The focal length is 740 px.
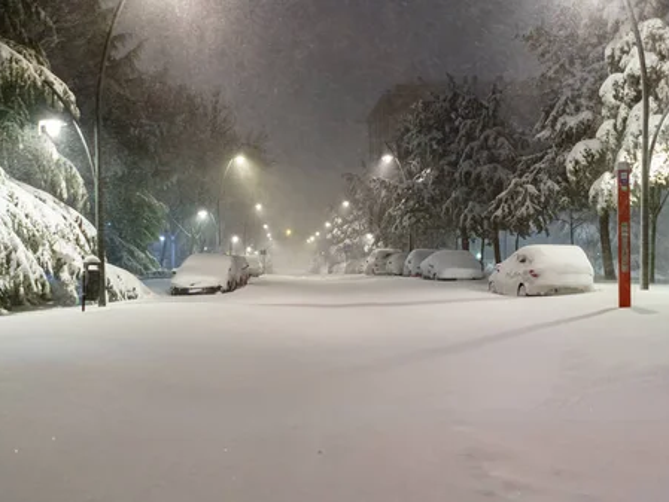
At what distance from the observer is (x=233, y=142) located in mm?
52215

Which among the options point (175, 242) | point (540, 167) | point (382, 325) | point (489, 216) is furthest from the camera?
point (175, 242)

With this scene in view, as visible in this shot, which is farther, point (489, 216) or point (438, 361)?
point (489, 216)

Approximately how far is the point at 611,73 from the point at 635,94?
2246mm

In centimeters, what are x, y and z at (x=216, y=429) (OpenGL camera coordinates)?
(-93, -141, -580)

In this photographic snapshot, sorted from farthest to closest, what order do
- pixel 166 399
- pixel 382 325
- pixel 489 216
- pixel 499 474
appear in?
pixel 489 216
pixel 382 325
pixel 166 399
pixel 499 474

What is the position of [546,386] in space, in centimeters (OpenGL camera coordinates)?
(213, -137, -749)

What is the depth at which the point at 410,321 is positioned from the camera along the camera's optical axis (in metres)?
14.2

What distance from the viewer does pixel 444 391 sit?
730 cm

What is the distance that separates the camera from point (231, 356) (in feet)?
31.0

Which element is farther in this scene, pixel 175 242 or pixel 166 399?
pixel 175 242

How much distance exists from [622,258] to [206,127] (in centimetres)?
3701

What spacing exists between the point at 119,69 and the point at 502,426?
30149 mm

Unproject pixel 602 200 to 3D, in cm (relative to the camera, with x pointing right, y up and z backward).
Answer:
(1035, 196, -2874)

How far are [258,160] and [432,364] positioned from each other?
47.7 m

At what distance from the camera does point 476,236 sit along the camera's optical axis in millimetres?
49221

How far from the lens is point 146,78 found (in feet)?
127

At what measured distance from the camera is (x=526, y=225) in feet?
132

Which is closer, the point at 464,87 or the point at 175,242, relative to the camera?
the point at 464,87

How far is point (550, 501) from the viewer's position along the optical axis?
13.9ft

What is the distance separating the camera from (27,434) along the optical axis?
558 centimetres

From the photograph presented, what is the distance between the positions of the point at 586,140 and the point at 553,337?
20777 mm

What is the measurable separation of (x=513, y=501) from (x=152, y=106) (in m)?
35.9
